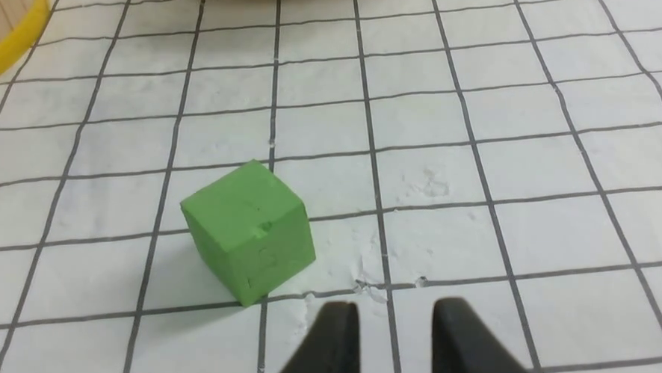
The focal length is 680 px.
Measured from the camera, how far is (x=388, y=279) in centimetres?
26.1

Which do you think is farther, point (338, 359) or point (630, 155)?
point (630, 155)

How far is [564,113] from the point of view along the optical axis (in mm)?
319

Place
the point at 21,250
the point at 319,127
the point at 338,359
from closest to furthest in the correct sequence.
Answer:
the point at 338,359
the point at 21,250
the point at 319,127

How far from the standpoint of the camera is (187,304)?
10.38 inches

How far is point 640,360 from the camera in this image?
22.5 centimetres

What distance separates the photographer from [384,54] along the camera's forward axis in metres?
0.369

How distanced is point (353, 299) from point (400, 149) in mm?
86

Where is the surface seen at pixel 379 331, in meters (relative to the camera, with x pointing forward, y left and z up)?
(0.245, -0.017, -0.052)

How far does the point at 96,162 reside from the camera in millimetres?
328

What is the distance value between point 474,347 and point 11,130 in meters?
0.318

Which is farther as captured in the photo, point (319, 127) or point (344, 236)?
point (319, 127)

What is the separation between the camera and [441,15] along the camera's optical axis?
39.1 cm

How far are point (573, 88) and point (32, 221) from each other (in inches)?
10.22

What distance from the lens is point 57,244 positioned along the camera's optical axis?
29.4 centimetres

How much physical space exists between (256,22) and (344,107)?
101 mm

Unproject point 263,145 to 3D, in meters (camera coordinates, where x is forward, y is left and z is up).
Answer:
(0.326, 0.032, 0.020)

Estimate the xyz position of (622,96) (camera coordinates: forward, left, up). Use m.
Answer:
(0.323, -0.142, 0.044)

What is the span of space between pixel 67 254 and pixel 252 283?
3.48 inches

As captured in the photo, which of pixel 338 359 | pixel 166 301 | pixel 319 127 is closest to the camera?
pixel 338 359

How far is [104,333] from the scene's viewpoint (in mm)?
259

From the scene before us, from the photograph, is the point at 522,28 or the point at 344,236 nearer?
the point at 344,236

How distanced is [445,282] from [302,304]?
0.055 metres
